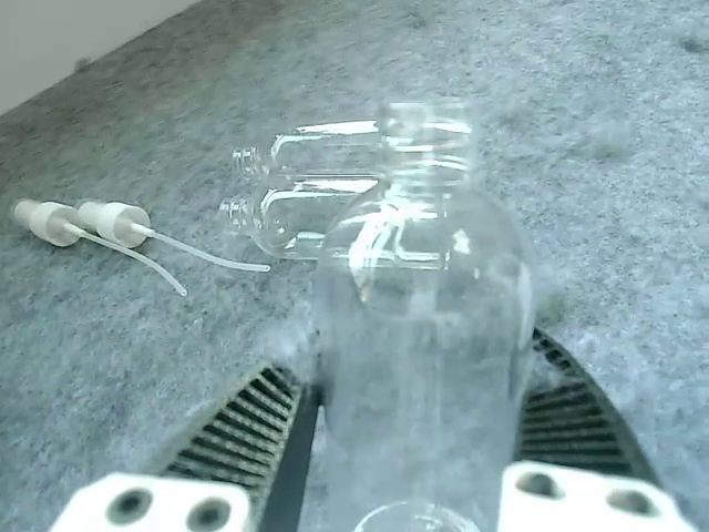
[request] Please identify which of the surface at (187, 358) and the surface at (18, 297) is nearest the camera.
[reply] surface at (187, 358)
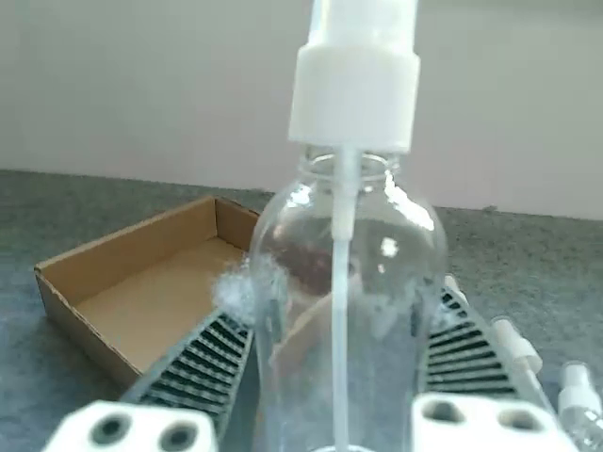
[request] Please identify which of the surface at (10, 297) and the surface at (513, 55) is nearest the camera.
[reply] surface at (10, 297)
